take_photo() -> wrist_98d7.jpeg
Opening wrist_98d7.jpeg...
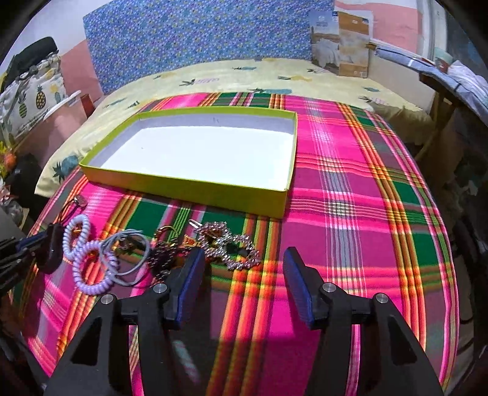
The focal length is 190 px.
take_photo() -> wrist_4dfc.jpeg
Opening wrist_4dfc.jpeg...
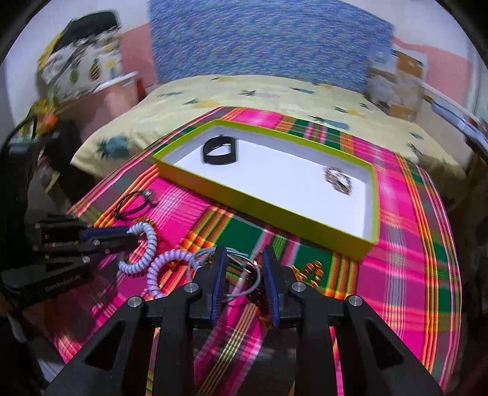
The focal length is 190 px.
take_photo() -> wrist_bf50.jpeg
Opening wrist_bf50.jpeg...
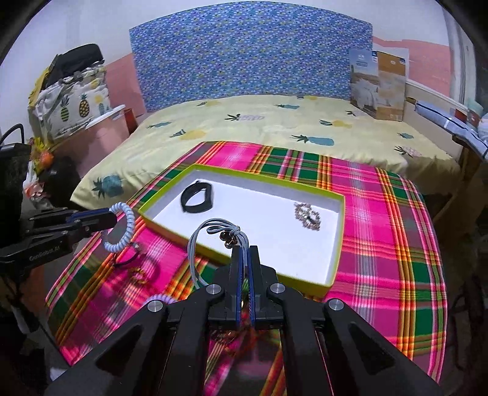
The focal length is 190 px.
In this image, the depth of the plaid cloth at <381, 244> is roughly 21.5 cm.
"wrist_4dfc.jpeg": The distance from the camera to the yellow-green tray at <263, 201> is 17.2 cm.
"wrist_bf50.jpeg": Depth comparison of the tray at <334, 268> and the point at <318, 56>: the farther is the point at <318, 56>.
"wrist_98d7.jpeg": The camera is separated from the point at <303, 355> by 8.6 cm.
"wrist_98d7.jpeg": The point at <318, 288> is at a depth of 7.3 cm.
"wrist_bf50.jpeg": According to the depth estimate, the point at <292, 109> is 102.4 cm from the camera.
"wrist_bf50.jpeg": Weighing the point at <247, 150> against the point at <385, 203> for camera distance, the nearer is the point at <385, 203>.
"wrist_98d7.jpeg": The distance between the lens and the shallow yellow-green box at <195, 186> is 14.9 cm.
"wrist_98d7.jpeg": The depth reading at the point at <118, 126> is 25.0 cm.
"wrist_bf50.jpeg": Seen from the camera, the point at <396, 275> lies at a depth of 17.3 cm.
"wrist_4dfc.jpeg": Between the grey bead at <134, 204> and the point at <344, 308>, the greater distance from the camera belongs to the grey bead at <134, 204>.
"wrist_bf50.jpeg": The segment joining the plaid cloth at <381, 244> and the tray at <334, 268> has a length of 11.3 cm.
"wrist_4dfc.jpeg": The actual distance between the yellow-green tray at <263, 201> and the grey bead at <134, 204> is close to 16.2 cm.
